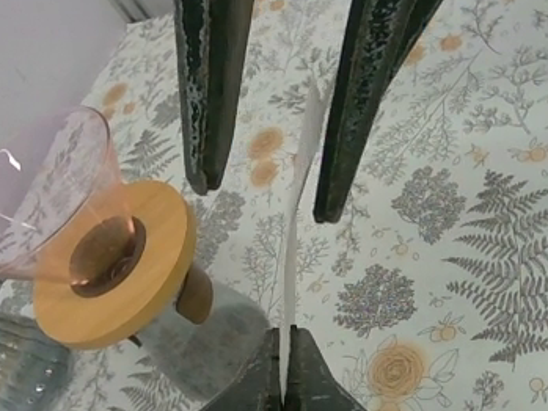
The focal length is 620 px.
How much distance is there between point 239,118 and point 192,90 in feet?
1.82

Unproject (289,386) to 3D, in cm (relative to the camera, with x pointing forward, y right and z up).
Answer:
(10.5, 0.3, -3.2)

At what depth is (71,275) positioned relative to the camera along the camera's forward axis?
1.164 ft

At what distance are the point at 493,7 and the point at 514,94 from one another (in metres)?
0.12

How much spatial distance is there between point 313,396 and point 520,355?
31.2 cm

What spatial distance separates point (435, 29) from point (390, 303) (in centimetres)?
29.6

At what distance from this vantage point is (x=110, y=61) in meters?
0.90

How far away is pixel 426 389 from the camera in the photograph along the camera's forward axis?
1.263ft

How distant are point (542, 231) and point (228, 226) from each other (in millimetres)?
273

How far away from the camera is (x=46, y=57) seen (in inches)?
33.11

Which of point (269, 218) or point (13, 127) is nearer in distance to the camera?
point (269, 218)

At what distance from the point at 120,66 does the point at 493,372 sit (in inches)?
26.61

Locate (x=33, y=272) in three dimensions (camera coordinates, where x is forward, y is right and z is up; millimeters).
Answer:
(341, -133, -37)

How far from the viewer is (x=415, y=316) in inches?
16.60

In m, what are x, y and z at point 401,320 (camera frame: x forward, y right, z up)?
(0.424, 0.089, -0.081)

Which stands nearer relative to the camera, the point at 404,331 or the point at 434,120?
the point at 404,331

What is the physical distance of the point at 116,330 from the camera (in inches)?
13.68

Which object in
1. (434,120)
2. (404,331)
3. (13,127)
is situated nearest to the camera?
(404,331)

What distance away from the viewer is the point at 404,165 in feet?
1.68

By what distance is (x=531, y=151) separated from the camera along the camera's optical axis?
45.9 centimetres

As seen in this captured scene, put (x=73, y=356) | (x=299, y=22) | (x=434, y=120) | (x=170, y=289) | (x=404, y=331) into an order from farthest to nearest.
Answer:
(x=299, y=22) > (x=73, y=356) > (x=434, y=120) > (x=404, y=331) > (x=170, y=289)

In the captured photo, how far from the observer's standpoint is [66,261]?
336 millimetres

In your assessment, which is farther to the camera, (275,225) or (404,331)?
(275,225)
